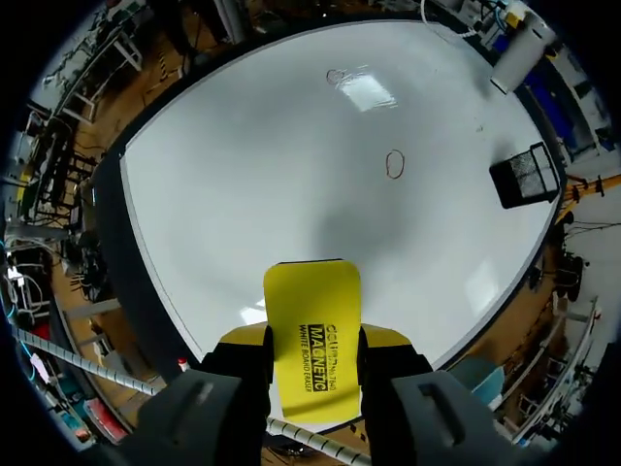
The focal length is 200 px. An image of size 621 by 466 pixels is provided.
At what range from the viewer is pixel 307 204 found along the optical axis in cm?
22.1

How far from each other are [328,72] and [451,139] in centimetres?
20.6

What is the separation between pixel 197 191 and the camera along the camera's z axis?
0.224m

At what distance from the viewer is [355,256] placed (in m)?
0.218

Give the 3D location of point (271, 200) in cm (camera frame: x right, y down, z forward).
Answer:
(-4.9, -4.1, 22.2)

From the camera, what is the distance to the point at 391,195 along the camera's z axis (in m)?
0.221

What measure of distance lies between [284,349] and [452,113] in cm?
37.0

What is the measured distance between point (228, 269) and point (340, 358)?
17.3 cm

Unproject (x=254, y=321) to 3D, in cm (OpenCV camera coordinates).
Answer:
(-7.1, 9.8, 21.6)

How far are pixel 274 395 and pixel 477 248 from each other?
34.1 cm

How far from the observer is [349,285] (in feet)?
0.310

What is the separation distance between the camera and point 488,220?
21.8 cm

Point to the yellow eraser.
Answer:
(312, 341)

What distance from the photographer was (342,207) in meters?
0.221

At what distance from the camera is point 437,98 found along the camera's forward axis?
0.743 ft
